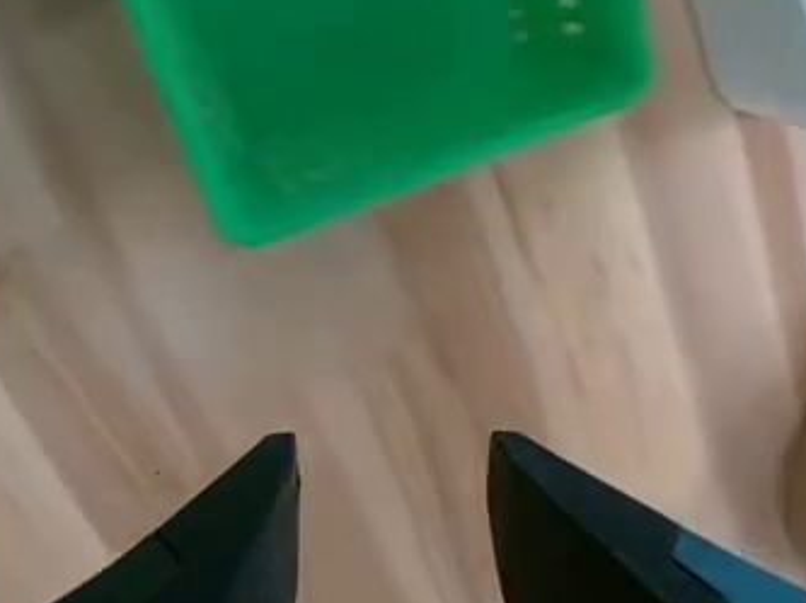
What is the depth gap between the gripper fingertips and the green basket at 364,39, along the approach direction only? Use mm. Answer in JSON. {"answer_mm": 158}
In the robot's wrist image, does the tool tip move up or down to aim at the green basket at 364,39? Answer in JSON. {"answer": "up"}
